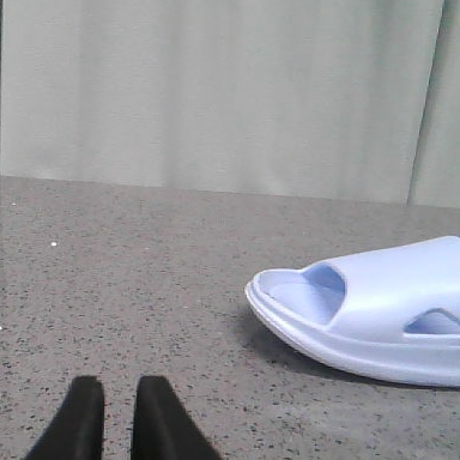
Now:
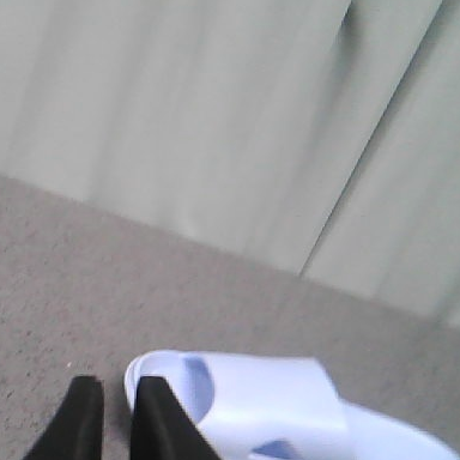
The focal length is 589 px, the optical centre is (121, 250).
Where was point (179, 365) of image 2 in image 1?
[299, 278]
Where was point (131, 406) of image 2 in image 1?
[260, 316]
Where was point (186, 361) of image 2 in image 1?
[306, 274]
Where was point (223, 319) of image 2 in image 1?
[336, 250]
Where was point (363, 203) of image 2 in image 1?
[454, 106]
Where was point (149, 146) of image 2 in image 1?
[211, 114]
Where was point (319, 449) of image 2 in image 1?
out of view
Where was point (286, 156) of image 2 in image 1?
[356, 81]
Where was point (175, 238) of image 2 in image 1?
[263, 198]
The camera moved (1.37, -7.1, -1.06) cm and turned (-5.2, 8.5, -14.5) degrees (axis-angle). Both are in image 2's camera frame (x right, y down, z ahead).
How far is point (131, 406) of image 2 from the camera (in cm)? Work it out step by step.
Same point in image 1: (260, 316)
Lens distortion: small
Corrected for the turn = (260, 316) rotated by (5.2, -8.5, 14.5) degrees = (157, 283)
Parallax in y = 283 − 406 = -123 px
Pixels from centre = 283 − 250 = 33 px
Depth = (focal length × move down − pixels from centre × move ahead) / parallax = (589 × (-7.1) − 33 × (-1.06)) / (-123) = (-4181.9 − (-34.98)) / (-123) = -4146.92 / (-123) = 33.7 cm
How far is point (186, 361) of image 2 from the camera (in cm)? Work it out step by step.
Same point in image 1: (306, 274)
Lens distortion: small
Corrected for the turn = (306, 274) rotated by (5.2, -8.5, 14.5) degrees = (209, 254)
Parallax in y = 254 − 361 = -107 px
Pixels from centre = 254 − 250 = 4 px
Depth = (focal length × move down − pixels from centre × move ahead) / parallax = (589 × (-7.1) − 4 × (-1.06)) / (-107) = (-4181.9 − (-4.24)) / (-107) = -4177.66 / (-107) = 39.0 cm
